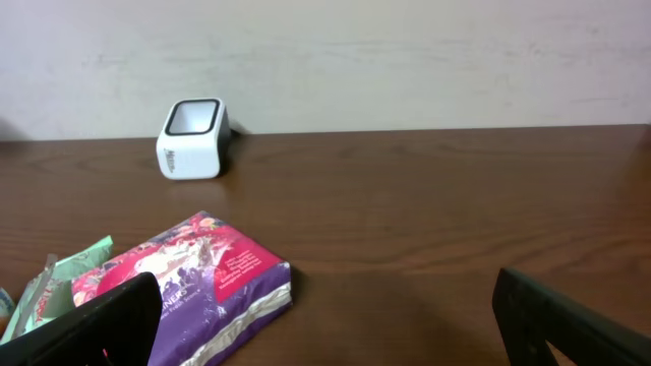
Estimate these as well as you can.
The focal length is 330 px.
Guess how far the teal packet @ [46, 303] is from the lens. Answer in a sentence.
Seen from the camera, the teal packet @ [46, 303] lies at a depth of 248 millimetres.

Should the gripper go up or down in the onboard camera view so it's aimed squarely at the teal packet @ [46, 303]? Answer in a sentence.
Going by the hand-eye camera, the hand must shift toward the teal packet @ [46, 303] down.

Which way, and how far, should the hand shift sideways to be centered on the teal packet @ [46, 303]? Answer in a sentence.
I need to move sideways to line up with the teal packet @ [46, 303], and the move is 210 millimetres to the left.

